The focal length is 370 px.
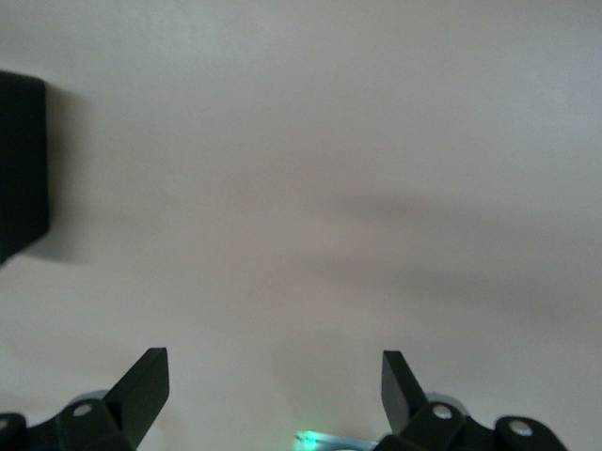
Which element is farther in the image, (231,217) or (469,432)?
(231,217)

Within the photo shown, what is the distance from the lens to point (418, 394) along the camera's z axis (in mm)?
115

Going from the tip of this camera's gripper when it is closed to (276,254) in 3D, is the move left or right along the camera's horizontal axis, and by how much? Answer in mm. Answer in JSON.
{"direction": "left", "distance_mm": 29}

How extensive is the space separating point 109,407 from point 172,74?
437mm

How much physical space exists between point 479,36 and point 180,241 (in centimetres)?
47.4

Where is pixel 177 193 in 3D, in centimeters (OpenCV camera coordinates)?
(-17.6, -4.7, 50.6)

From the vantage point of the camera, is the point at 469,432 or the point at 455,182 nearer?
the point at 469,432

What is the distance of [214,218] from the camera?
1.696 feet

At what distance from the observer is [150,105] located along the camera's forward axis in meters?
0.47

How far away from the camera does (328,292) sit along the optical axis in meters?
0.55

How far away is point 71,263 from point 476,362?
25.59 inches

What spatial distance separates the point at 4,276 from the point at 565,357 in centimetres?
89.0

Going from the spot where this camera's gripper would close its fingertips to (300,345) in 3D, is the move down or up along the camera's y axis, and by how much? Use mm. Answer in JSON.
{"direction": "down", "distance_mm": 129}

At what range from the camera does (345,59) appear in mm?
447

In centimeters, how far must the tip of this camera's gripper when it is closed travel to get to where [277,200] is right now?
35.6

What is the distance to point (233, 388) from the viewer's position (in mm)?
612

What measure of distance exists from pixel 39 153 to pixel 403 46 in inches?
19.17

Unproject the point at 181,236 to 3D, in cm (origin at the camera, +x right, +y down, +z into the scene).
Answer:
(-17.7, 1.4, 52.7)

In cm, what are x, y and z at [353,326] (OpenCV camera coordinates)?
(7.8, 15.5, 56.7)

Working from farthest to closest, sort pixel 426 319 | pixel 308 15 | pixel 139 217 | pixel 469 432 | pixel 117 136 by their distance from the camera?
pixel 426 319 → pixel 139 217 → pixel 117 136 → pixel 308 15 → pixel 469 432

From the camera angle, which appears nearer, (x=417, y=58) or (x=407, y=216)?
(x=417, y=58)

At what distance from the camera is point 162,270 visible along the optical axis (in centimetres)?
54.5

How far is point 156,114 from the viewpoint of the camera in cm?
47.4

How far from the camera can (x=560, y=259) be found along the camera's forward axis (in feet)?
1.72

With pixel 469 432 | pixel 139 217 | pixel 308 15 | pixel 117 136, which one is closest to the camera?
pixel 469 432

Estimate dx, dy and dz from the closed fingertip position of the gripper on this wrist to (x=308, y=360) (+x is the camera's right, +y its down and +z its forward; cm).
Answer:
(1.8, 15.7, 42.6)

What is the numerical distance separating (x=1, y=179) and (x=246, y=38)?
0.33 meters
